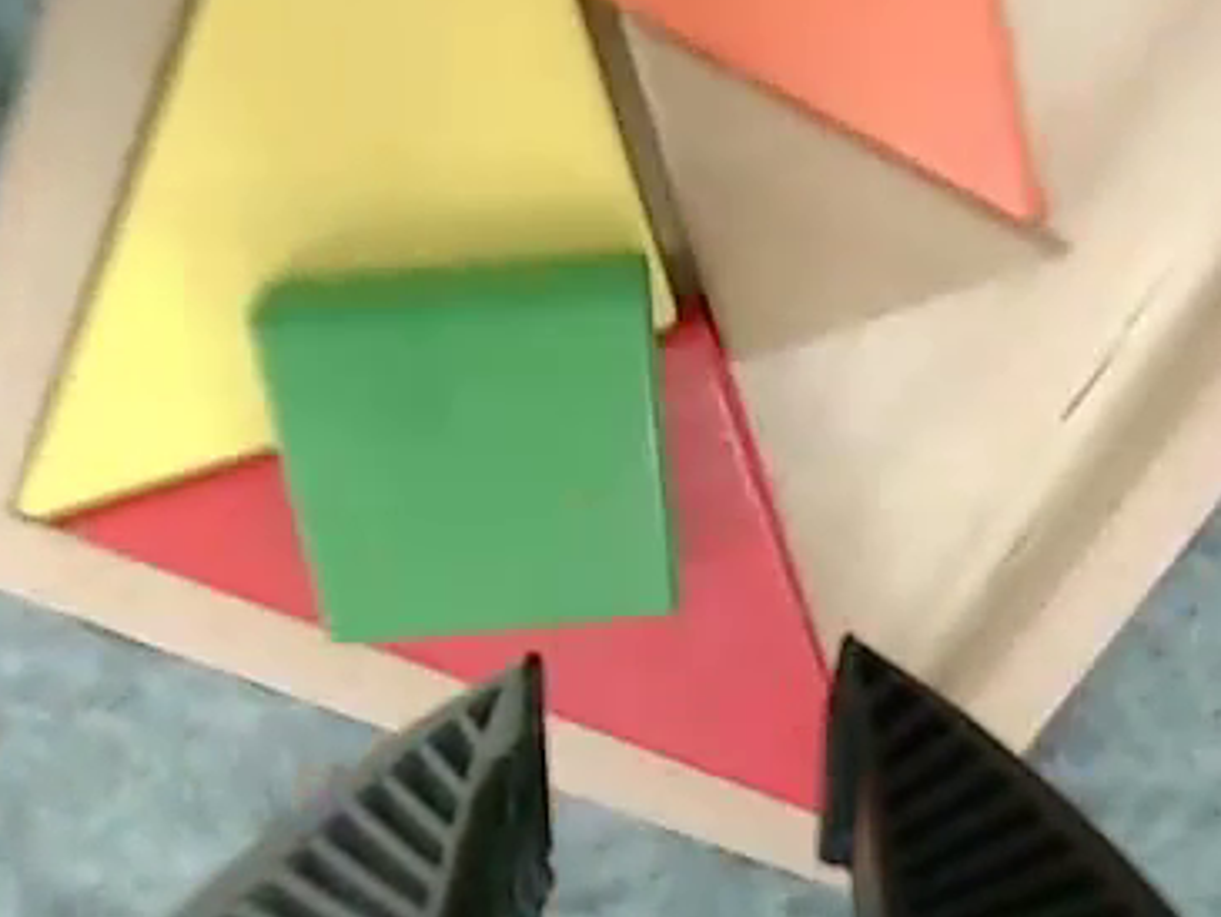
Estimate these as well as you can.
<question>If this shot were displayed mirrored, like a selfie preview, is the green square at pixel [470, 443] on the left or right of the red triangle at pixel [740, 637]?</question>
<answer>Right</answer>
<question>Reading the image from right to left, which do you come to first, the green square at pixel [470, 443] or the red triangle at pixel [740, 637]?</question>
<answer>The red triangle</answer>
